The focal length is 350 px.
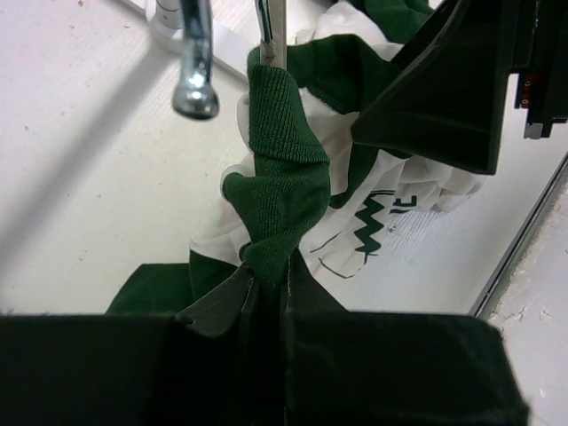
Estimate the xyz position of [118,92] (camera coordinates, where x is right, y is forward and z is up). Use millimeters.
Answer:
(-158, 324, 118)

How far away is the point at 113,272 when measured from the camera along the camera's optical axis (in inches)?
12.55

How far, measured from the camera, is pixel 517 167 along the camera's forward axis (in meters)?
0.363

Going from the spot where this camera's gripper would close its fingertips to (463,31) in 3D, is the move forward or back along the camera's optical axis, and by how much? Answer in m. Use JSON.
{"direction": "back", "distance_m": 0.020}

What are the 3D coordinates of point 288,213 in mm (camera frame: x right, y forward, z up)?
(1, 112, 1)

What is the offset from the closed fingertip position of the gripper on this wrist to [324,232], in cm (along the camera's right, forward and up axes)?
(3.9, 15.2, 0.3)

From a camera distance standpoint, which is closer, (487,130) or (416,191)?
(487,130)

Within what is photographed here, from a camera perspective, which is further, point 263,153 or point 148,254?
point 148,254

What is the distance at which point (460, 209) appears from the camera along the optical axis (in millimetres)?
356

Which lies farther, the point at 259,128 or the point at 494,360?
the point at 259,128

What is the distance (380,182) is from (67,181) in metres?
0.279

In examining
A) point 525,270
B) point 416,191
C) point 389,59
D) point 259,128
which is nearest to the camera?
point 259,128

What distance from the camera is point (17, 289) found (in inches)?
12.20

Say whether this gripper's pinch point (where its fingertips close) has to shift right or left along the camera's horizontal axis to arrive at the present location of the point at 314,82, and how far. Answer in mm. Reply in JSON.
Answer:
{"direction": "right", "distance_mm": 23}

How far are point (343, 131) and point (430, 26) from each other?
0.260ft

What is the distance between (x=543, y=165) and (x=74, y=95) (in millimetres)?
479

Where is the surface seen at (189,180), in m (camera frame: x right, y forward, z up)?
(-0.092, 0.328, 0.035)

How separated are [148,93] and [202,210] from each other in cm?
12.3

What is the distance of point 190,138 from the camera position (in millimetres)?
330

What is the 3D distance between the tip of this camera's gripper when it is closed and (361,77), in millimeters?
133

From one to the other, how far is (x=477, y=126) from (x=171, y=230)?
0.864 feet

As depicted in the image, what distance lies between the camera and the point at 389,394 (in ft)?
0.098

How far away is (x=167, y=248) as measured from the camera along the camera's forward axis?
1.063 ft

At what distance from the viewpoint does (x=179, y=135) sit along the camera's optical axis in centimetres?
32.9

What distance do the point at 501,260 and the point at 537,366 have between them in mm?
113

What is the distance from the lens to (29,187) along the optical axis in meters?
0.314

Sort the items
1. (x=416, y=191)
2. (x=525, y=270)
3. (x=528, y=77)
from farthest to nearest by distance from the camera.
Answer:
(x=525, y=270) > (x=416, y=191) > (x=528, y=77)
